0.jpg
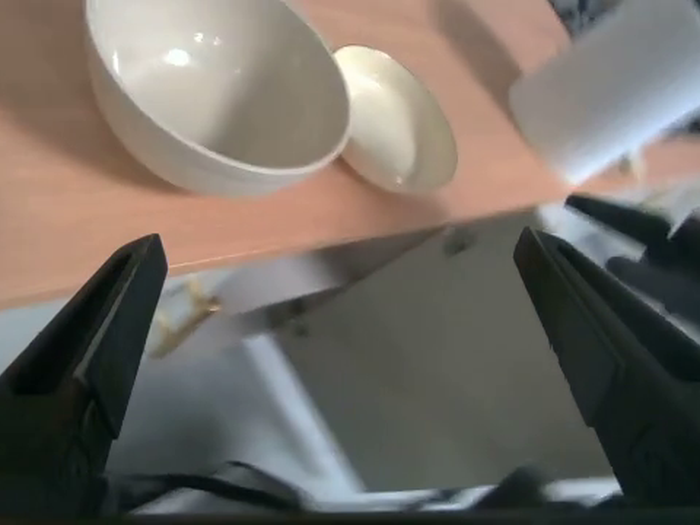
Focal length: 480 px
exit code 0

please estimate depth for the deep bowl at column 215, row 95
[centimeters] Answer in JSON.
{"answer_cm": 28.3}

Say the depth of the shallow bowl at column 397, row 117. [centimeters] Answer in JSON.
{"answer_cm": 43.1}

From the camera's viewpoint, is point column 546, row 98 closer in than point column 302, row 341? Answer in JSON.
{"answer": true}

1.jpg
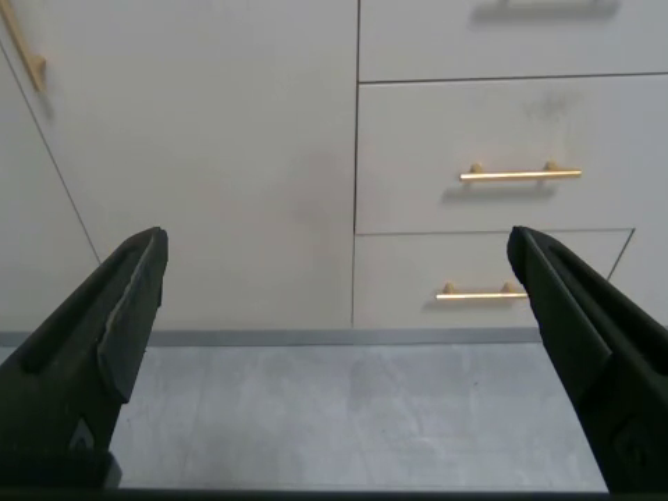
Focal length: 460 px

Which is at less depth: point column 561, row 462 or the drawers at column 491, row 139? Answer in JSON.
{"answer": "drawers at column 491, row 139"}

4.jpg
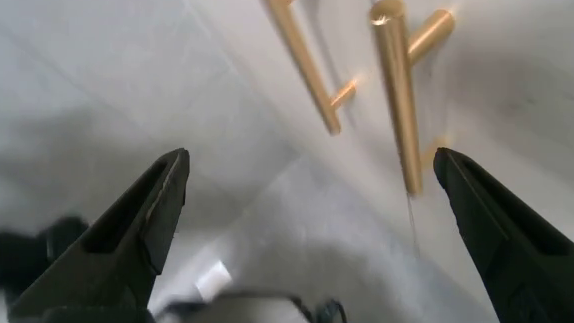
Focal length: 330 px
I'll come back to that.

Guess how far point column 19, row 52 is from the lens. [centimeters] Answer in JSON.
{"answer_cm": 42.0}

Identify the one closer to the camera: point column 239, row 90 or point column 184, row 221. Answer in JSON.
{"answer": "point column 239, row 90"}

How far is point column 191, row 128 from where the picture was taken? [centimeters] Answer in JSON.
{"answer_cm": 63.1}

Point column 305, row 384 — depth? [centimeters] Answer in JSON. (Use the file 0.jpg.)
{"answer_cm": 99.5}

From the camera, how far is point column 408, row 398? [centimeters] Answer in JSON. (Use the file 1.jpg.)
{"answer_cm": 76.9}

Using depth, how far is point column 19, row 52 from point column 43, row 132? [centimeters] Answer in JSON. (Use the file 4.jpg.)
{"answer_cm": 12.3}

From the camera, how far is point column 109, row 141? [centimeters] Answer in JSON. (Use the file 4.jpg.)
{"answer_cm": 56.0}

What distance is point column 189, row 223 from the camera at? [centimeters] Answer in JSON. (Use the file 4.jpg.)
{"answer_cm": 79.9}

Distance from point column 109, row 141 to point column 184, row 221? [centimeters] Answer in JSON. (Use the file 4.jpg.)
{"answer_cm": 29.2}

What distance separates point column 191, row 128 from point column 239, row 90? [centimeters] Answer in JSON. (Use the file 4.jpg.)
{"answer_cm": 11.7}

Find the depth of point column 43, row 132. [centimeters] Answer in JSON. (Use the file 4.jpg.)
{"answer_cm": 49.4}

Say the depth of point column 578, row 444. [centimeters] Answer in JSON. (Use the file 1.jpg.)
{"answer_cm": 71.8}

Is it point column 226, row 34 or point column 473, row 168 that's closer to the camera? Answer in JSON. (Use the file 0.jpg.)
{"answer": "point column 226, row 34"}

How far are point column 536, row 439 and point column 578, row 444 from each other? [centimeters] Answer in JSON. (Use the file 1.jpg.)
{"answer_cm": 5.9}

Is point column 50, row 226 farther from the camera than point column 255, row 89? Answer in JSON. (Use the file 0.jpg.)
{"answer": false}

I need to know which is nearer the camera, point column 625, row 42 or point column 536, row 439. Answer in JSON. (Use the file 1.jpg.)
{"answer": "point column 625, row 42"}

